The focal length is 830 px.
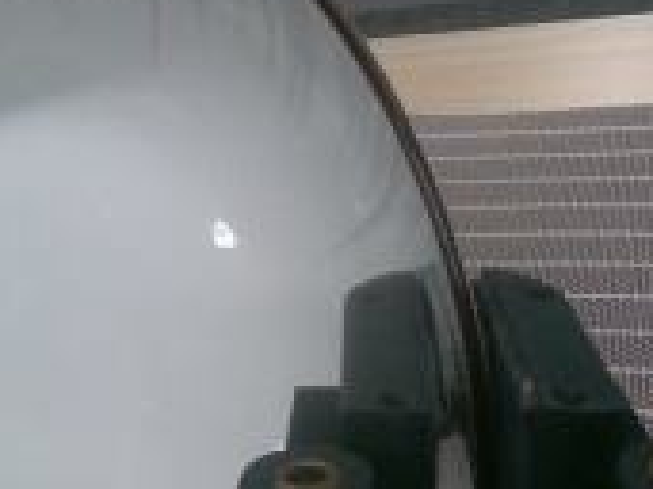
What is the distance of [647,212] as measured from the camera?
0.860 ft

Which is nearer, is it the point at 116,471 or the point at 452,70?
the point at 116,471

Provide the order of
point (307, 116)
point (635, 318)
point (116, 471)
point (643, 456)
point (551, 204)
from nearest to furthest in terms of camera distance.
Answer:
point (643, 456) < point (307, 116) < point (116, 471) < point (635, 318) < point (551, 204)

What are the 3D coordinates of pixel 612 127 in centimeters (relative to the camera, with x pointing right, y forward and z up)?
(10.3, 29.4, 4.2)

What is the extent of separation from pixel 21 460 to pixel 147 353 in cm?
3.9

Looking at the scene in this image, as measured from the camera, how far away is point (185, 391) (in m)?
0.165

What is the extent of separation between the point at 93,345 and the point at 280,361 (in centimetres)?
4.6

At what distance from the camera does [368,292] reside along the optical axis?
102mm

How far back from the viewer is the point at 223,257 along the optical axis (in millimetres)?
161

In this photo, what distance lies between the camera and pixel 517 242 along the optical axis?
272mm

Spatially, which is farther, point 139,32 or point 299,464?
point 139,32

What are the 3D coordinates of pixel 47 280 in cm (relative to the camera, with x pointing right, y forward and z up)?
(-5.8, 17.8, -0.8)

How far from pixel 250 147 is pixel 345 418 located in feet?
0.270

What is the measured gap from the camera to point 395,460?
73 mm

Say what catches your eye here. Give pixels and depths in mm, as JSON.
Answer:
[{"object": "plate", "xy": [36, 261], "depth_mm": 178}]

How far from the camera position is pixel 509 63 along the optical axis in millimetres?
340

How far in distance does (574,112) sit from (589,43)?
0.043 metres

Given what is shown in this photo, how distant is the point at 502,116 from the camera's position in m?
0.318
